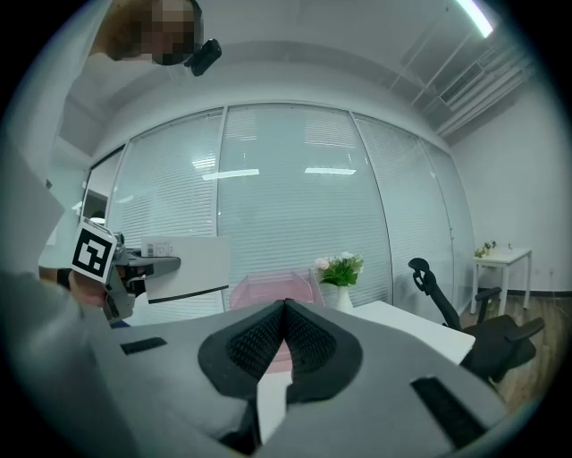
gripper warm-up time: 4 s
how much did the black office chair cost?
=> can't tell from the photo
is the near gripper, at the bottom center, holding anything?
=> doesn't look like it
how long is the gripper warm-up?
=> 4 s
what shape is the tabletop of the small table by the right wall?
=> rectangular
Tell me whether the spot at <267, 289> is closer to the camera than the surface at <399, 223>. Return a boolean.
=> True
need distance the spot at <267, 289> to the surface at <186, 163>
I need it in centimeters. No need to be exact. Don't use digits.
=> Ninety-six centimetres.
